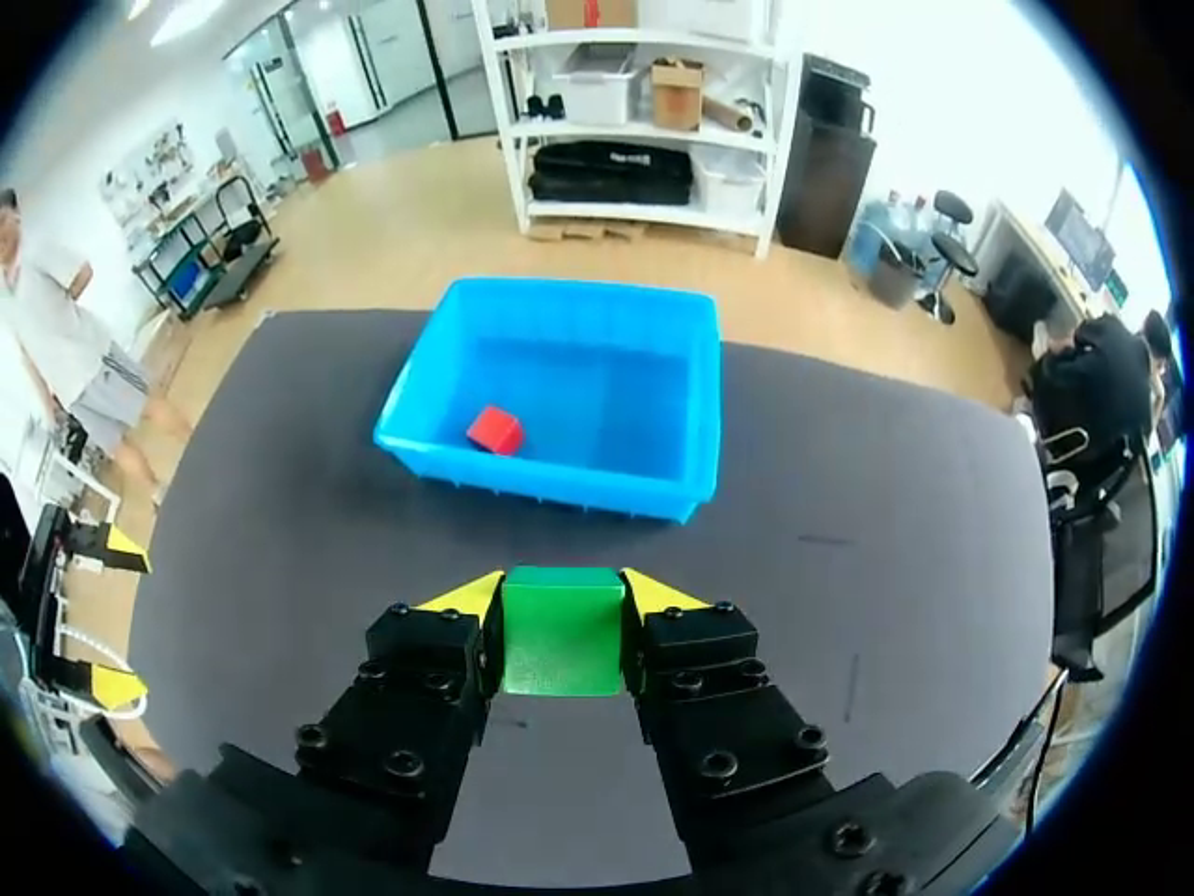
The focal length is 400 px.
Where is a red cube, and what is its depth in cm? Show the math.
Position in the image: (493, 430)
Edges: (476, 419), (519, 445)
Size in the image = √((519 - 476)² + (445 - 419)²) = 50 px
Physical size ≈ 3.8 cm
Depth = focal length · physical size / size in the image = 400 · 3.8 / 50 = 30.4 cm
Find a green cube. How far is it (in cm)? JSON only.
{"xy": [560, 631], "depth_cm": 9.7}
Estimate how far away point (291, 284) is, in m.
1.757
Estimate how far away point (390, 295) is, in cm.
154.4
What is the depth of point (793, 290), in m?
1.379
